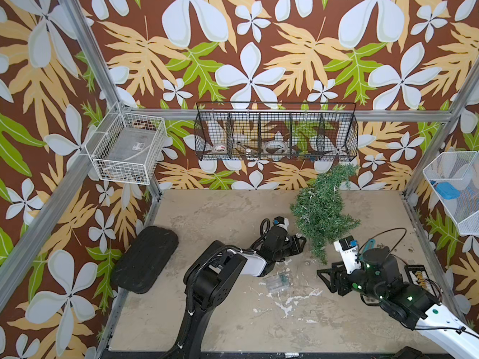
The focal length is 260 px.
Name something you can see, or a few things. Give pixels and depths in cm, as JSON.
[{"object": "black oval pad", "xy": [140, 265], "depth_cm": 91.8}, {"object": "clear battery box", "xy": [282, 282], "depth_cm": 94.3}, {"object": "black wire basket", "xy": [230, 130], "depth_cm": 98.1}, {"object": "blue object in basket", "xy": [448, 192], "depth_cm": 86.7}]
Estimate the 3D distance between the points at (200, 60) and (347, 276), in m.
0.781
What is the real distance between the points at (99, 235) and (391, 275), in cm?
87.1
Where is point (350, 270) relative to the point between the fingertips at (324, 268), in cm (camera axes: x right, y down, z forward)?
4.7, -1.0, -9.2
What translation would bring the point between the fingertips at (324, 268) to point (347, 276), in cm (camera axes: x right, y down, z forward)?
3.9, 0.4, -9.7
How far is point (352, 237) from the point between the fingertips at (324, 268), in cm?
14.2
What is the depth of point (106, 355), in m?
0.816
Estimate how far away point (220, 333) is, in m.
0.840
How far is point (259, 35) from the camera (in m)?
0.769
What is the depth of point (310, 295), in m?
0.919
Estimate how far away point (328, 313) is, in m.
0.885
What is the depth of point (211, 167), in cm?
117.1
